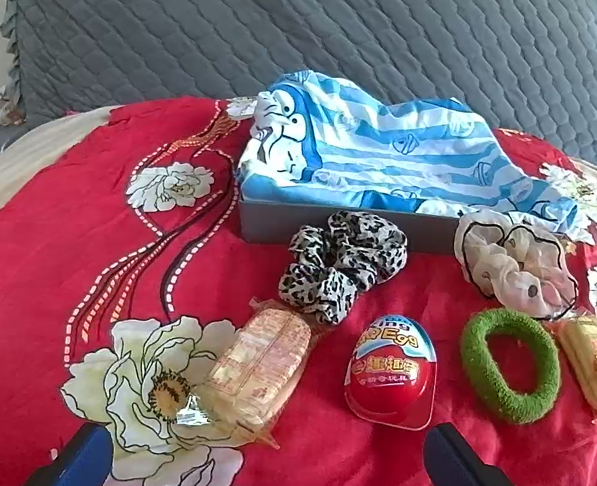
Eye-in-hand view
How far from the surface at (x=199, y=387) is the surface at (x=3, y=154)? No need to be exact.
~59 centimeters

How far from the surface at (x=547, y=448) is the surface at (x=400, y=221)? No need to be exact.
~20 centimeters

How far from the surface at (x=230, y=150) is the surface at (x=193, y=154)? No need to be exact.
~4 centimeters

Guess how far the surface at (x=230, y=150) is from the lens. No need to be exact.
~42 centimeters

How big is the depth gap between the surface at (x=3, y=154) and the surface at (x=547, y=448)? No need to be exact.
~32 centimeters

When you look at this picture and think about how far things are from the camera, which would you say is nearer, the surface at (x=199, y=387) or the surface at (x=400, y=221)?
The surface at (x=199, y=387)

Between the surface at (x=227, y=473) and the surface at (x=193, y=154), what's closest to the camera?
The surface at (x=227, y=473)

